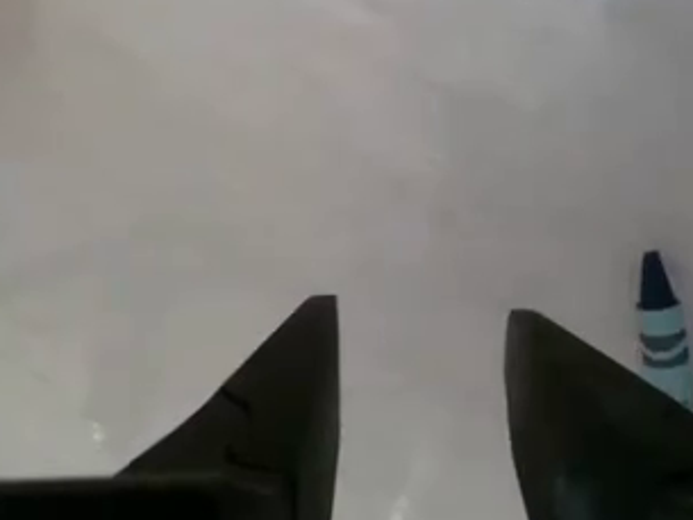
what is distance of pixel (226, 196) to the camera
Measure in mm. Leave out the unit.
179
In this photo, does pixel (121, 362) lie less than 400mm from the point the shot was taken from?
Yes
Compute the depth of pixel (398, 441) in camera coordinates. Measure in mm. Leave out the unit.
178
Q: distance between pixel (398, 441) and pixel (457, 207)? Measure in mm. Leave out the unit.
59
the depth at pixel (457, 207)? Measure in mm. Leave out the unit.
158
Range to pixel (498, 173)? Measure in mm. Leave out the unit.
152
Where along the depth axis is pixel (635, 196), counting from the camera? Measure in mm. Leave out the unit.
143
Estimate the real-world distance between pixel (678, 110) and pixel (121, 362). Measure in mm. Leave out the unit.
153
